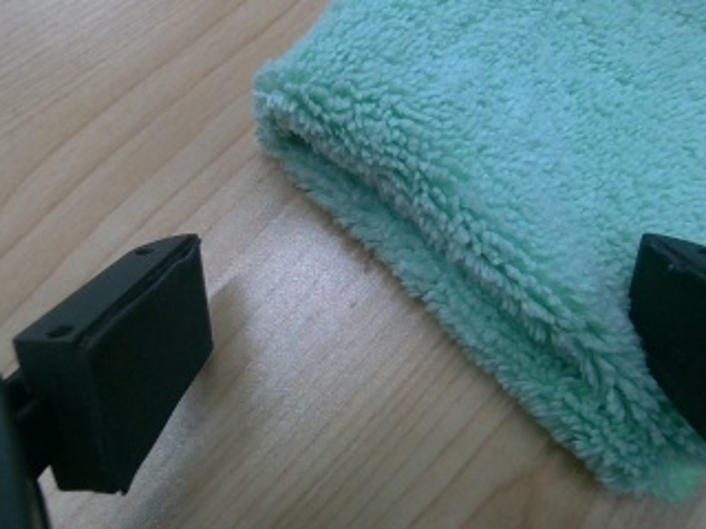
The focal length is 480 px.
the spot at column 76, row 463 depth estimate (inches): 2.6
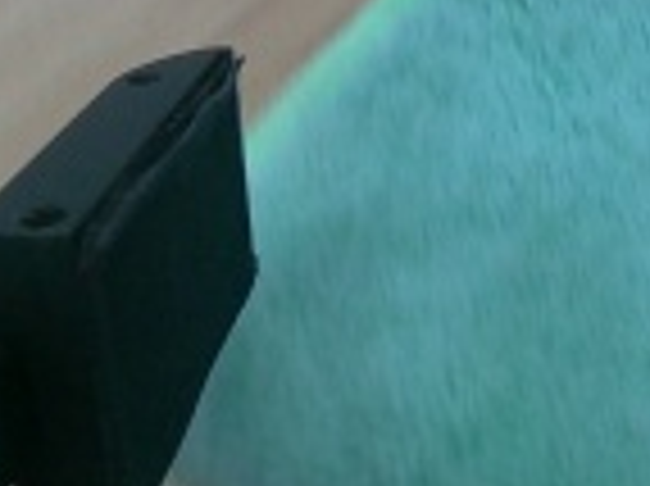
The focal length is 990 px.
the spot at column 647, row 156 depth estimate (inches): 5.7
